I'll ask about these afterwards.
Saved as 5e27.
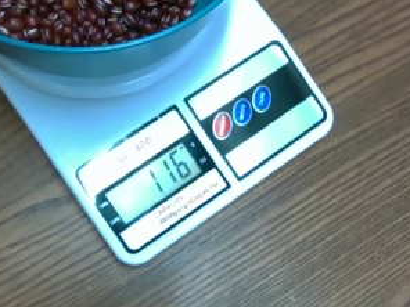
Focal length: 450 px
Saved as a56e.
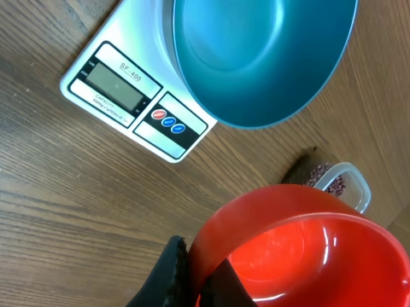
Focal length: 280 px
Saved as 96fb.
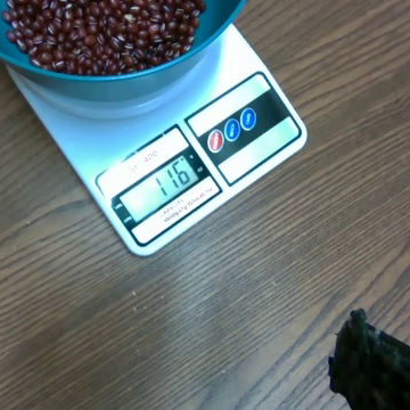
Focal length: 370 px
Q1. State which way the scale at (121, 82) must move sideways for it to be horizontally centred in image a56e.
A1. Right.

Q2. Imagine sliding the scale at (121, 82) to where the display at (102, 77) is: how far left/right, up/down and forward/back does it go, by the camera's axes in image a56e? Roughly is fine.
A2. Left: 15mm, up: 2mm, back: 8mm.

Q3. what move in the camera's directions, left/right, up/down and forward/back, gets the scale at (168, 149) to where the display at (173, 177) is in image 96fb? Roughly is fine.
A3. Right: 3mm, down: 18mm, back: 1mm.

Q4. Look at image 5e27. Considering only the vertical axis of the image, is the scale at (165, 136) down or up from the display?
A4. Up.

